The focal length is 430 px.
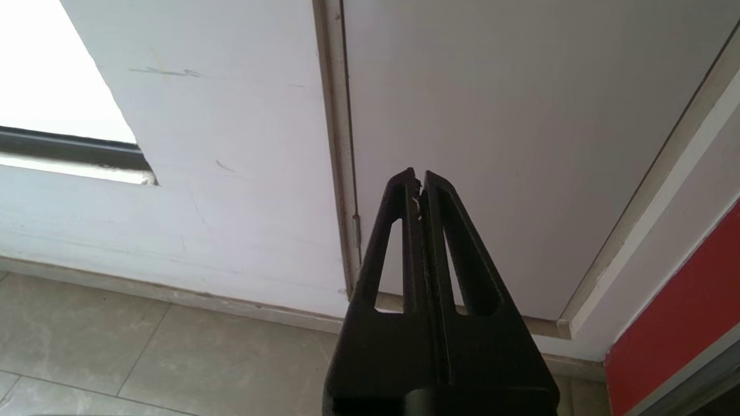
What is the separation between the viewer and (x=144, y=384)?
1.161 metres

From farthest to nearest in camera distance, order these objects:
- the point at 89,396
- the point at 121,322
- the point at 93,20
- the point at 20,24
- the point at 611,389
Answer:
the point at 121,322
the point at 89,396
the point at 611,389
the point at 20,24
the point at 93,20

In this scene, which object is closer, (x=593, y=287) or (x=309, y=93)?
(x=309, y=93)

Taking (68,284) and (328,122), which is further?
(68,284)

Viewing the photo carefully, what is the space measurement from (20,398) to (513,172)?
53.44 inches

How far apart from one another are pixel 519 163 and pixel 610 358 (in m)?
0.600

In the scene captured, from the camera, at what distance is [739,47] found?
51.9 centimetres

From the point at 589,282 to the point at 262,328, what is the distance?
878 mm

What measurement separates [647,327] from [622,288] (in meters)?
0.092

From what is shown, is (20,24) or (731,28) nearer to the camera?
(731,28)

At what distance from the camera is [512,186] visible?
75.7cm

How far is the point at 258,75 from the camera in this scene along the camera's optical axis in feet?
2.184

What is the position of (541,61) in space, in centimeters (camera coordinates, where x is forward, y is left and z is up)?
(58.3, -23.7, 20.3)

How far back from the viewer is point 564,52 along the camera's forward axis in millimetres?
567

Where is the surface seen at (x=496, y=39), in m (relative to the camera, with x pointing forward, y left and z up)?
(0.575, -0.173, 0.230)

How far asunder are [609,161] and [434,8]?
14.65 inches

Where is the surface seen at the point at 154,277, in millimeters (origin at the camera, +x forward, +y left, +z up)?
(1249, 617, -199)

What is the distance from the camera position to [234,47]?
25.19 inches

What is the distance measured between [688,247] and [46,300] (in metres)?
1.682

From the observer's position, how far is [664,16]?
0.509 meters

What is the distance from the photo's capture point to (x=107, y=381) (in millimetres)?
1170

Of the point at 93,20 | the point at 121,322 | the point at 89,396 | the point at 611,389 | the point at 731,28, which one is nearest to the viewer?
the point at 731,28

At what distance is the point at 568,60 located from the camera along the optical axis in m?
0.574
